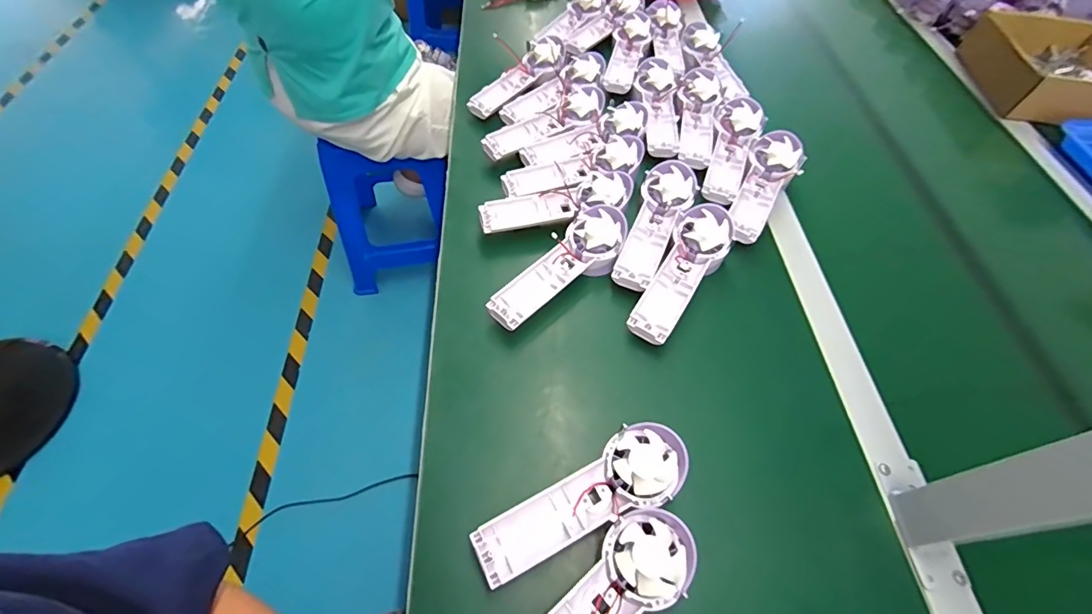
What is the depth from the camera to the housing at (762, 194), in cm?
57.5
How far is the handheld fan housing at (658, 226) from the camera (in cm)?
53.6
